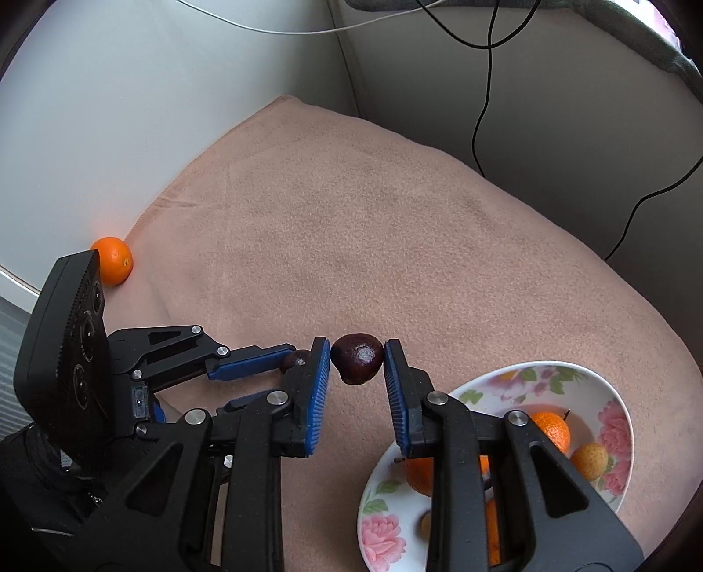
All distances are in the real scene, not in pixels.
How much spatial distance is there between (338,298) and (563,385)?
0.160 meters

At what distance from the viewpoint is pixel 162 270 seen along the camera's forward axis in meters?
0.248

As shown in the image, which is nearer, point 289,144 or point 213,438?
point 213,438

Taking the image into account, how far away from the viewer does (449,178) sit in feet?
0.701

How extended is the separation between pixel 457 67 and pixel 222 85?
309 millimetres

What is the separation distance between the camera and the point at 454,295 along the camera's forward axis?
17.4 cm

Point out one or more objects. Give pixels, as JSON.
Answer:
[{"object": "flowered white plate", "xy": [615, 423]}, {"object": "loose orange", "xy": [113, 261]}]

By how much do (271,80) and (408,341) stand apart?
0.401m

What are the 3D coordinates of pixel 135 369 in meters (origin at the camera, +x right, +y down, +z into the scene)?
(-0.135, 0.057, 0.120)

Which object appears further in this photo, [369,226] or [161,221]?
[161,221]

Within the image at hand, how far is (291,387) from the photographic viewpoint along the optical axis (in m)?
0.088

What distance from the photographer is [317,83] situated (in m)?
0.372

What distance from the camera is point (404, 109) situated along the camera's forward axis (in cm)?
37.4

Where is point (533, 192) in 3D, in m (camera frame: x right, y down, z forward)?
(0.248, -0.117, 0.299)

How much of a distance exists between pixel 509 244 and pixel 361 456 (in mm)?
182

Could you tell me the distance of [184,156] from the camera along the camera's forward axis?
0.299 m

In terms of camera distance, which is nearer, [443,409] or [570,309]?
[443,409]

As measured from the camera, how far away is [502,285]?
0.169 meters
